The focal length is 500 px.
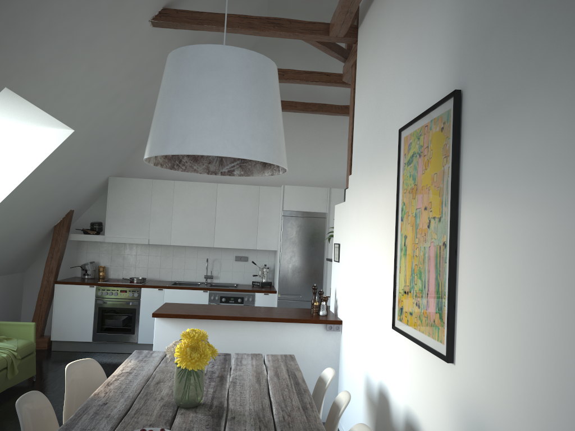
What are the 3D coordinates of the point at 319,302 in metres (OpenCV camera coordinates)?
(0.31, 0.84, 4.82)

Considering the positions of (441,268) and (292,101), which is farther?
(292,101)

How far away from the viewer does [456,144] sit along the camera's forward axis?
7.09 feet

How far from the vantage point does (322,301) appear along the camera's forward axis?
482 cm

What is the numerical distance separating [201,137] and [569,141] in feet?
4.47

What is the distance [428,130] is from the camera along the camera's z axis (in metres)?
2.48

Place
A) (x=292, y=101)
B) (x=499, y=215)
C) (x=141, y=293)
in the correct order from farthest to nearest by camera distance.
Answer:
(x=292, y=101), (x=141, y=293), (x=499, y=215)

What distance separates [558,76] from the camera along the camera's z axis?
4.91 feet

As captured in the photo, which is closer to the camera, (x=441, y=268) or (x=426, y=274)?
(x=441, y=268)

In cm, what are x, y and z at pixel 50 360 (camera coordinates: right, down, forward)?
(-288, 177, 606)

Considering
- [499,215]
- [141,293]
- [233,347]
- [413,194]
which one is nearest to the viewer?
[499,215]

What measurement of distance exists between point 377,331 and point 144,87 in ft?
12.4

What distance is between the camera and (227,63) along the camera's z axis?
2188 mm

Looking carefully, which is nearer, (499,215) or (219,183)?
(499,215)

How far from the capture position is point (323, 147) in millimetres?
7660

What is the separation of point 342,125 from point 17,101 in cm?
484

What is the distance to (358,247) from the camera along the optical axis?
13.1 feet

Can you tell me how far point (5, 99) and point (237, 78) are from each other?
258 cm

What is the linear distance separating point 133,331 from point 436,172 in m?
5.32

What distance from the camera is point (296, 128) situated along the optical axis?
7636 mm

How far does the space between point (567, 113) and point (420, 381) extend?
1535 millimetres

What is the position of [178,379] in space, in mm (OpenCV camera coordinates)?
(-520, 782, 2372)

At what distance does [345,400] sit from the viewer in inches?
104
